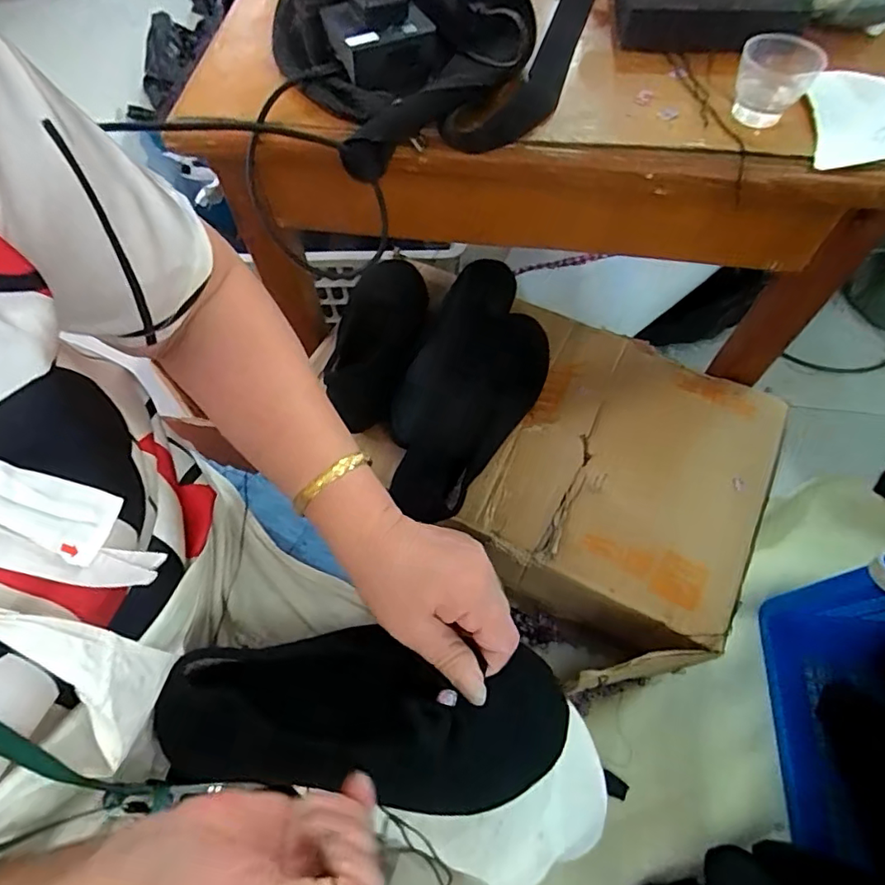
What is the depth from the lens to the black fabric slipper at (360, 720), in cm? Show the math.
Edge pixels: (161, 691), (566, 741)
True size across the line of sight ≈ 24.7 cm
Size in the image = √((566 − 161)² + (741 − 691)²) = 408 px
Focal length ≈ 540 px
Depth = focal length × true size / size in the image = 540 × 24.7 / 408 = 32.7 cm
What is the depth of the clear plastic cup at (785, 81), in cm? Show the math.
Edge pixels: (737, 69), (825, 69)
True size across the line of sight ≈ 6.8 cm
Size in the image = 825 − 737 = 88 px
Depth = focal length × true size / size in the image = 540 × 6.8 / 88 = 41.7 cm
